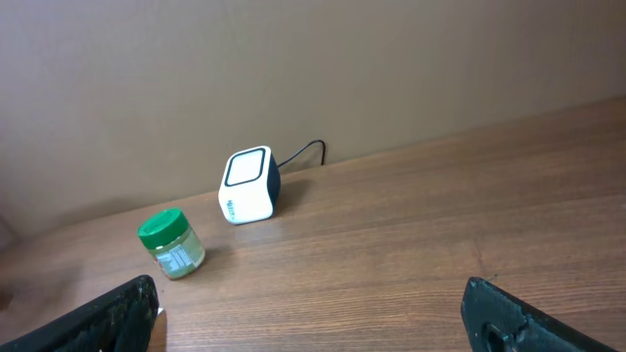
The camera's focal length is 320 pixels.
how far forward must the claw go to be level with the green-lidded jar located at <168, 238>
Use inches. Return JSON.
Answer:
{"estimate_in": 11.0}
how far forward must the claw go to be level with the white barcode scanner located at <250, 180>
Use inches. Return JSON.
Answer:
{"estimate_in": 15.7}
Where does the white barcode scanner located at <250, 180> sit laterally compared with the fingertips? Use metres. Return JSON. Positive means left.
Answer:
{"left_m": 0.100}
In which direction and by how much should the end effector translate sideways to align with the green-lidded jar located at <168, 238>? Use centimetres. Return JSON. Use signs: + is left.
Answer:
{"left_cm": 19.3}
